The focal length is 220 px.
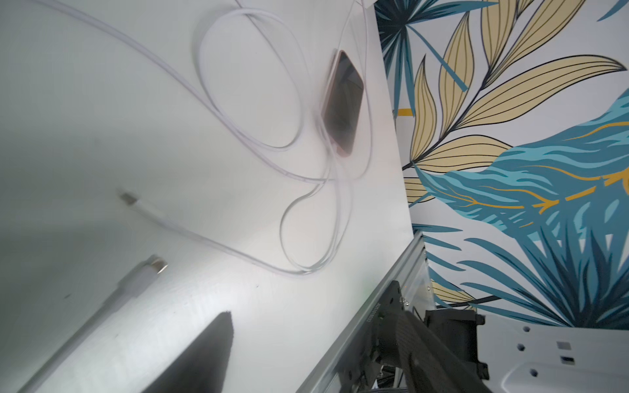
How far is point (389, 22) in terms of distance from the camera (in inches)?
20.09

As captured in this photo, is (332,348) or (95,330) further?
(332,348)

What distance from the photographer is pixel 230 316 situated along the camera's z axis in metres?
0.176

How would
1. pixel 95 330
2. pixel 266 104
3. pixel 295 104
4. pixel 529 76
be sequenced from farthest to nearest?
pixel 529 76
pixel 295 104
pixel 266 104
pixel 95 330

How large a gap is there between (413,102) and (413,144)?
0.091m

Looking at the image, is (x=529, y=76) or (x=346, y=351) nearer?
(x=346, y=351)

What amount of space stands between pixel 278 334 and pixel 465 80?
542mm

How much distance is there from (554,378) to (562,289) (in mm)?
387

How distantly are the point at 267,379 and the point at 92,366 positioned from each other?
12.8 centimetres

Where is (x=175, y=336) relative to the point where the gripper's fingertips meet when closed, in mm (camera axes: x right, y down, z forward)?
(-92, 38, 51)

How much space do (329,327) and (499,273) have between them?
45.8cm

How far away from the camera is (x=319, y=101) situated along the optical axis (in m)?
0.296

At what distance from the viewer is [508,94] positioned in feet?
1.357

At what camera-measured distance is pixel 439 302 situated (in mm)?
592

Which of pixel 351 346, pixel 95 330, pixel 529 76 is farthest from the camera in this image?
pixel 529 76

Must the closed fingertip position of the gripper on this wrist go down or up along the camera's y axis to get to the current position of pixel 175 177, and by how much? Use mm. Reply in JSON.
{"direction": "up", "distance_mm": 62}

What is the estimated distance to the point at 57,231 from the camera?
0.371 ft

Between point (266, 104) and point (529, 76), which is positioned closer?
point (266, 104)

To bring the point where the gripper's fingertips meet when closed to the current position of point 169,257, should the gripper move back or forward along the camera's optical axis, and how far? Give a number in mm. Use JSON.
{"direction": "forward", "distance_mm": 53}

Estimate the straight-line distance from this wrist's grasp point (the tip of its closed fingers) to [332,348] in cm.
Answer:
21.2

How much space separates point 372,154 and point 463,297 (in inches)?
17.08

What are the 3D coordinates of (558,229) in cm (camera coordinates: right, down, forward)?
(46.3, 6.1, 41.5)

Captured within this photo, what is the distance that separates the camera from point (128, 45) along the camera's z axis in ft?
0.472

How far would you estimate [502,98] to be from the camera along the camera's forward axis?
0.420 metres

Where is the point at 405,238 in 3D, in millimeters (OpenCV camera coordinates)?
(204, 90, 488)

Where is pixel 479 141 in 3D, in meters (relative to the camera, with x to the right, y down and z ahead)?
(0.346, -0.105, 0.458)

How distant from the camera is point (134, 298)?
5.23 inches
